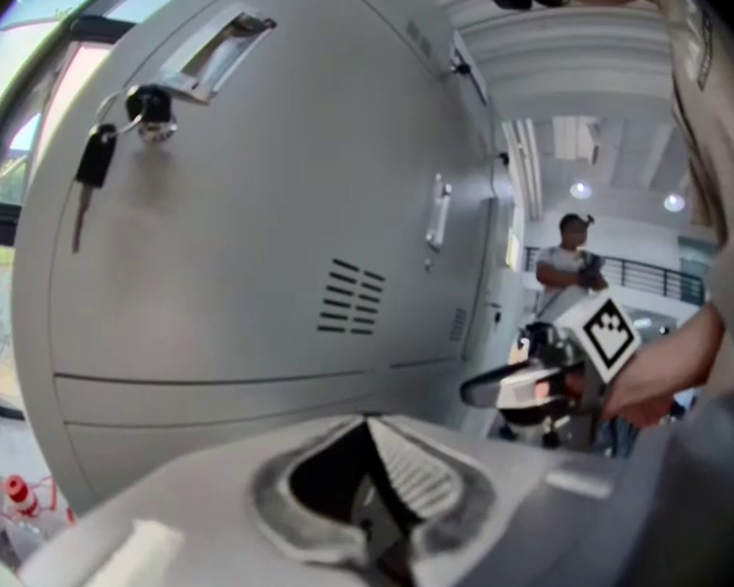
the spot at <223, 178>/the spot at <319, 198> farther from lens: the spot at <319, 198>
the spot at <316, 178>/the spot at <209, 156> farther from lens: the spot at <316, 178>
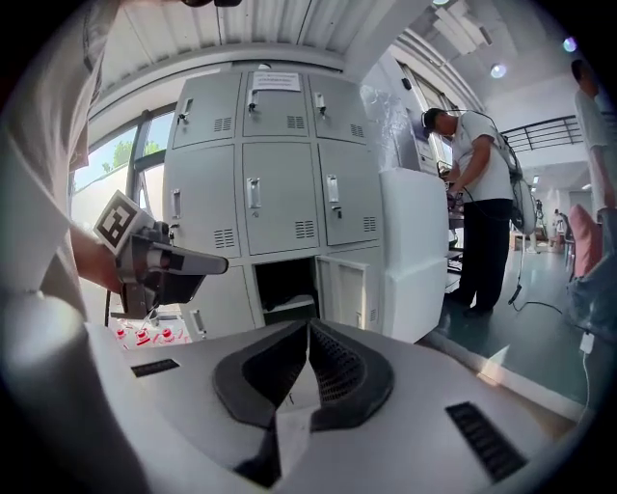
the spot at <305, 194>/the spot at <315, 315> farther from lens: the spot at <315, 315>
the spot at <241, 229>/the spot at <200, 279> farther from lens: the spot at <241, 229>
